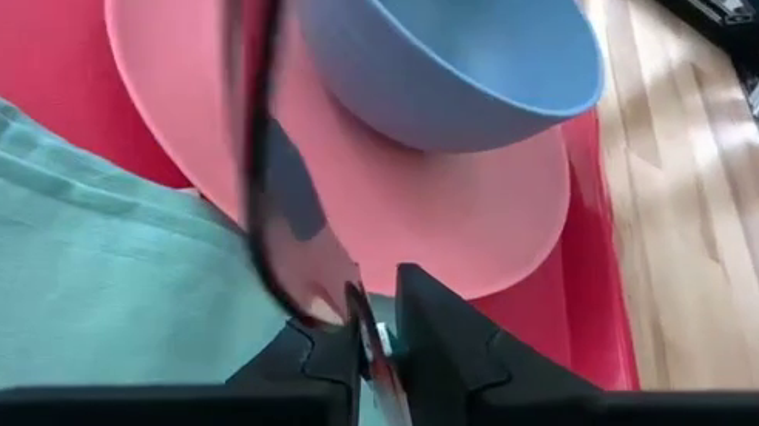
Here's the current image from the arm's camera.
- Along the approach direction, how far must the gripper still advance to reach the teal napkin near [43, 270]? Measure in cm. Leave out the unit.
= 3.2
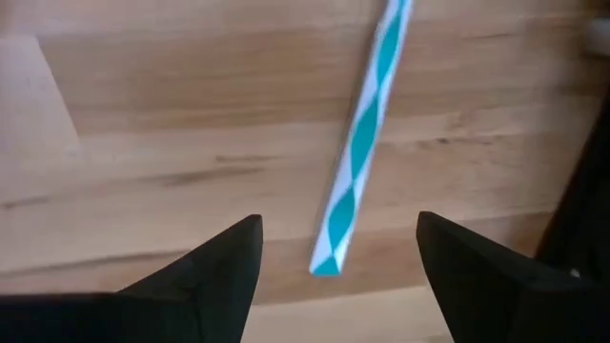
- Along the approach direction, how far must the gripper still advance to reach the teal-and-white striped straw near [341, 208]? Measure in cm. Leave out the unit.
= 1.8
